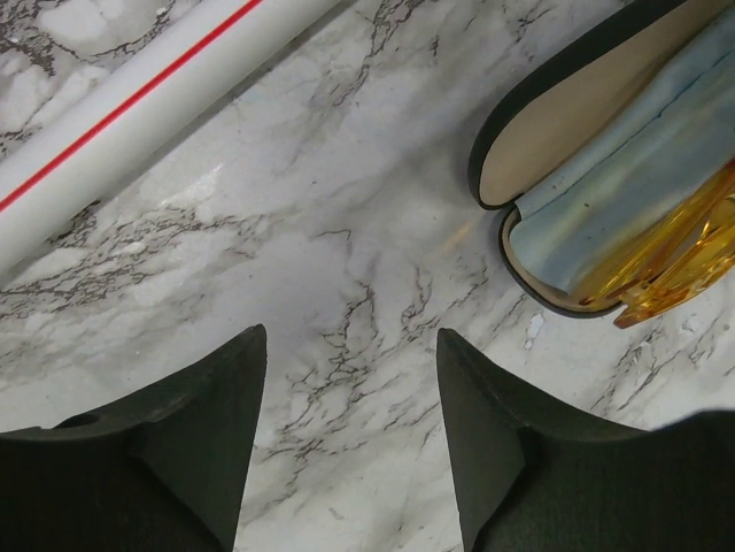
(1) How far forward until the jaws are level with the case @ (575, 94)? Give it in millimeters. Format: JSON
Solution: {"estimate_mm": 71}
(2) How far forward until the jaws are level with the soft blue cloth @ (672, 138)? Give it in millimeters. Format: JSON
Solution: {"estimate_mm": 78}
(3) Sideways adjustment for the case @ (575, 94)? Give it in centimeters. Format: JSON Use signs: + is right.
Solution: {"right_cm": 8.0}
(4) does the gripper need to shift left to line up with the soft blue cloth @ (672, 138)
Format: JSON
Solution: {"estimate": false}
